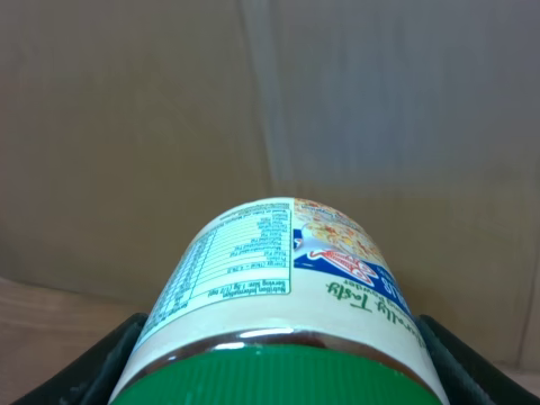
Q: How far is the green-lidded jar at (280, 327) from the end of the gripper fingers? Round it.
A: ~3 cm.
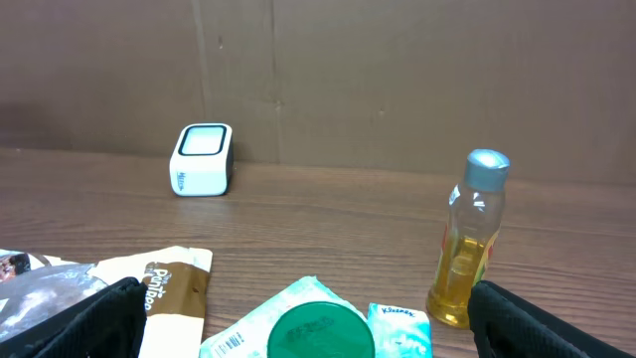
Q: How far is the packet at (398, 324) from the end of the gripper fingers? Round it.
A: ~21 cm.
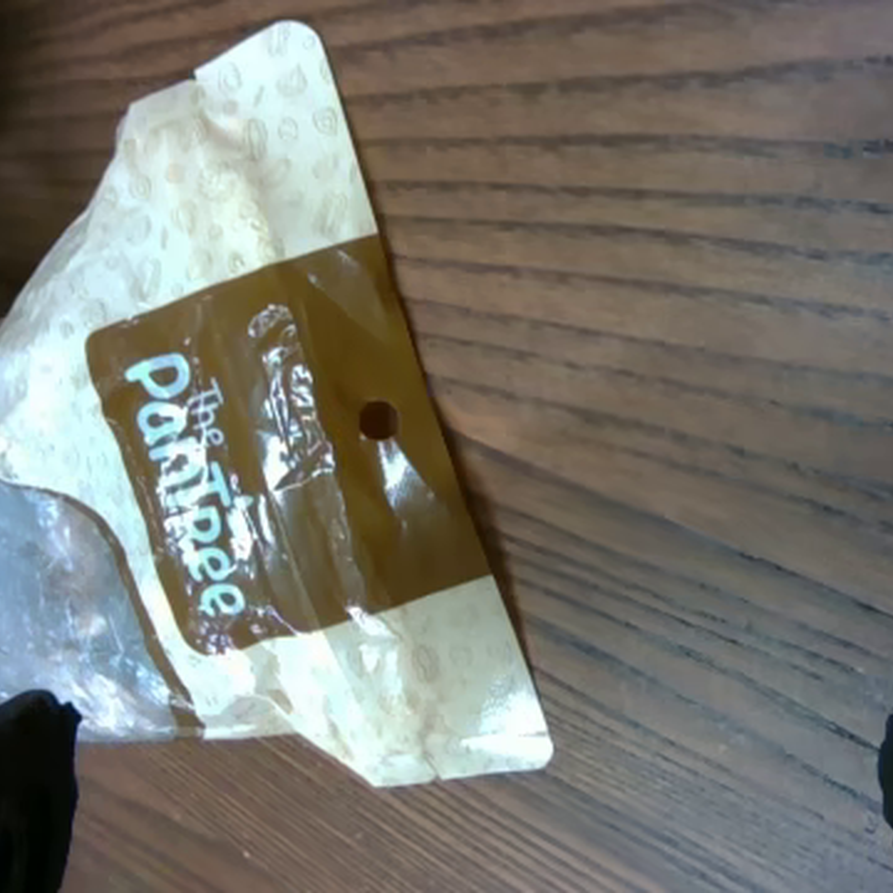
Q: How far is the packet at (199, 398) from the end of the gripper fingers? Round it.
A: ~9 cm.
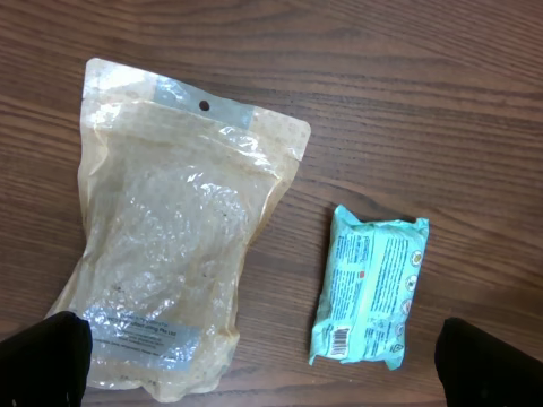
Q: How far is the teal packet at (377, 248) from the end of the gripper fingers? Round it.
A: ~20 cm.
